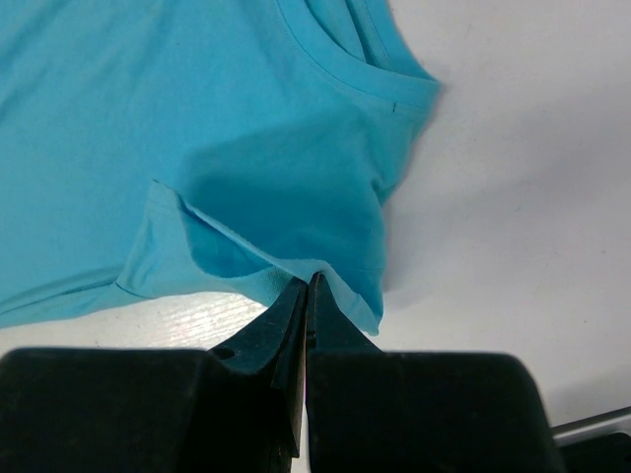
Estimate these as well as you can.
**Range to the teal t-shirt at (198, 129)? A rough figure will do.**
10 inches.

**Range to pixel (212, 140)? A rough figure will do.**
10 inches.

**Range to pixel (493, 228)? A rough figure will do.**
11 inches.

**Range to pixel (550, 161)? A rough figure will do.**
10 inches.

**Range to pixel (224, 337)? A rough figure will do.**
12 inches.

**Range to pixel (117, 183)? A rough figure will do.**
11 inches.

